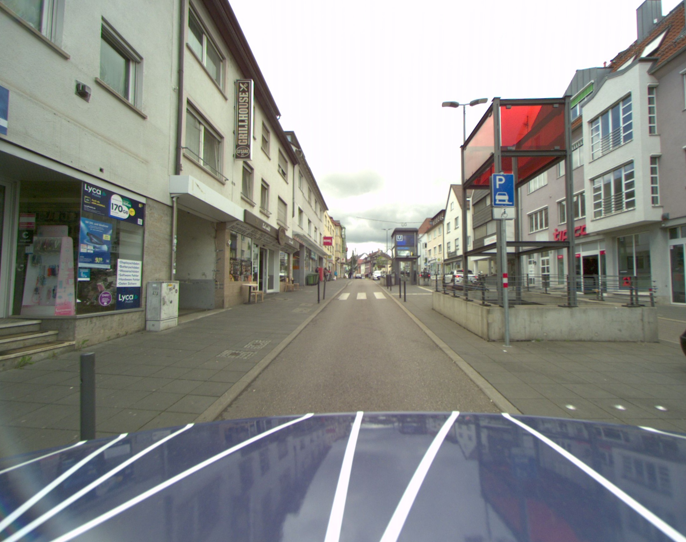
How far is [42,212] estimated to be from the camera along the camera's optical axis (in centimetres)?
702

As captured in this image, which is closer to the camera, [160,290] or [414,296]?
[160,290]

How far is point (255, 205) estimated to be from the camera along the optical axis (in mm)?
12739

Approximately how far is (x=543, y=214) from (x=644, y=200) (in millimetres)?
8062

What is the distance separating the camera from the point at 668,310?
33.2 ft

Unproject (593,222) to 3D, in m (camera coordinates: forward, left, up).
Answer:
(13.55, -12.75, 2.44)

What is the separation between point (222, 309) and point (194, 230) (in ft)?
9.37

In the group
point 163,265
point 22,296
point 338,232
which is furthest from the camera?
point 338,232

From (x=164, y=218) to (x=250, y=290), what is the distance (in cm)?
507

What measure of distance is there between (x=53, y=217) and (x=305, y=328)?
6.42 m

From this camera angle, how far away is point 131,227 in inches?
241

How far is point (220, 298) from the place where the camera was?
9.87 metres

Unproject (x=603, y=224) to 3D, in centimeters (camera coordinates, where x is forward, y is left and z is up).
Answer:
(1294, -1269, 226)

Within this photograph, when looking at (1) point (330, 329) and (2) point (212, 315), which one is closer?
(1) point (330, 329)

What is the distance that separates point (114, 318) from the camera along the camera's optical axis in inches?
226

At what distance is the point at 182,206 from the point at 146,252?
1.57m

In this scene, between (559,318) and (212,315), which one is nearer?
(559,318)

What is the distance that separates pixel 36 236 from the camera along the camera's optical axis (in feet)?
17.3

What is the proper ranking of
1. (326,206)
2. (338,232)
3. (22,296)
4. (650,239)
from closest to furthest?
(22,296) < (650,239) < (326,206) < (338,232)

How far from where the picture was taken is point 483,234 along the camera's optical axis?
1144 inches

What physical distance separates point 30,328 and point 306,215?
1984 cm

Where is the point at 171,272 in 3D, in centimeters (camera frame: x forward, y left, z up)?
(706, 408, -3)

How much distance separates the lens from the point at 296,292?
1822cm
